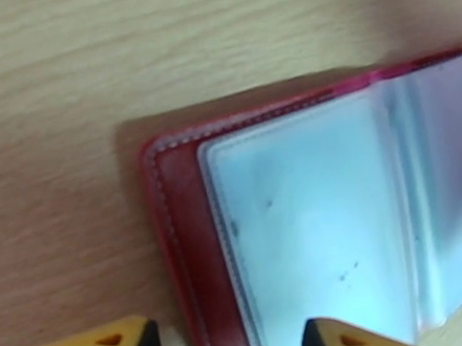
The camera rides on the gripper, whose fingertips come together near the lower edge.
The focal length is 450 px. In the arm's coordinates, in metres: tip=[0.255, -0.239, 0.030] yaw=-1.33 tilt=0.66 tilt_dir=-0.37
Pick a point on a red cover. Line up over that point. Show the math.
Red cover: pixel (174, 188)
Going straight down, the gripper lands at: (203, 308)
Error right in the picture ≈ -0.007 m
Error up in the picture ≈ 0.033 m
Picture right, in the arm's axes = (cos(yaw), sin(yaw)) = (cos(-1.33), sin(-1.33)) = (0.238, -0.971)
Picture up, in the arm's axes = (-sin(yaw), cos(yaw)) = (0.971, 0.238)
Move = error right × picture right + error up × picture up = -0.007 × (0.238, -0.971) + 0.033 × (0.971, 0.238) = (0.030, 0.015) m
New position = tip + move = (0.255, -0.239) + (0.030, 0.015) = (0.285, -0.224) m
Length of the move = √(0.030² + 0.015²) = 0.034 m
Lined up before moving (within 0.02 m)? 0.034 ≥ 0.02, so no
